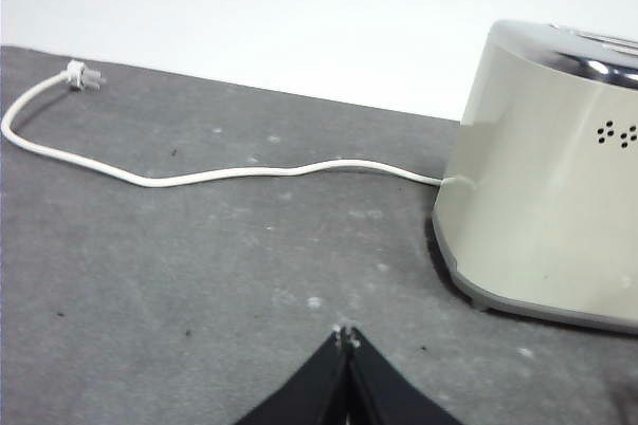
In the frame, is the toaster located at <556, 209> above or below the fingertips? above
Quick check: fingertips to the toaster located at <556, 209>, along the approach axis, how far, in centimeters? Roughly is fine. 17 centimeters
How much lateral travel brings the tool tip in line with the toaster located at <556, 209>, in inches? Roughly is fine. right by 5 inches
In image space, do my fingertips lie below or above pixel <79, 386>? above
